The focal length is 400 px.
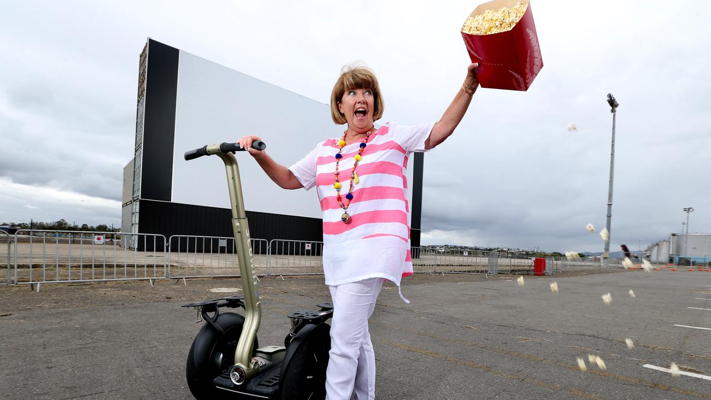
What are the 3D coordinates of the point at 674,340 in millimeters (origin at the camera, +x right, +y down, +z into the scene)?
(3709, 1639, 4613)

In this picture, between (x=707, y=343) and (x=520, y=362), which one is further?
(x=707, y=343)

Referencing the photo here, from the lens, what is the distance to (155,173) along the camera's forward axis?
76.2 feet

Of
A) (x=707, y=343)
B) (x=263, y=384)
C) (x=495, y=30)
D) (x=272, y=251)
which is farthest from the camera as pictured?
(x=272, y=251)

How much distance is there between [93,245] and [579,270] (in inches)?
986

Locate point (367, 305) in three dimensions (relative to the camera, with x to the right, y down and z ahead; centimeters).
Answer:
(6, 51, 189)

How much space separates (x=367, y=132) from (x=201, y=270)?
10.4 metres

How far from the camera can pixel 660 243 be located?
44.5 metres

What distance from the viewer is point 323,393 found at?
2.17 metres

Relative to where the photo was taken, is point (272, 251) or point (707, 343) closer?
point (707, 343)

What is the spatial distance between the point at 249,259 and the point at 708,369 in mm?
4105

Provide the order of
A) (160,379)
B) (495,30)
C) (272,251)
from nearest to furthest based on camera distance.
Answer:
(495,30), (160,379), (272,251)

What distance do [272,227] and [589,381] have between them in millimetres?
26226

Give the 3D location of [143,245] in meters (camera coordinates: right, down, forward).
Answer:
(-6.77, 1.46, 12.62)

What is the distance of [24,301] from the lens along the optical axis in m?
5.66

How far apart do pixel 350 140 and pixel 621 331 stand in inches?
192

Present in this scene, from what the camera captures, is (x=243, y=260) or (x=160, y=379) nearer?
(x=243, y=260)

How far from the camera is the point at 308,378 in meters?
2.04

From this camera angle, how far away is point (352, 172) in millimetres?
1970

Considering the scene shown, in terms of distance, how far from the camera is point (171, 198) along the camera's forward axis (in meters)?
23.6

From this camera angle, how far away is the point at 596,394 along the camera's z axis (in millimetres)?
2789

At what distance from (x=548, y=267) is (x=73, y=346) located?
2009 cm

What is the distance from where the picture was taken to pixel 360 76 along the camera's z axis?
2074 mm
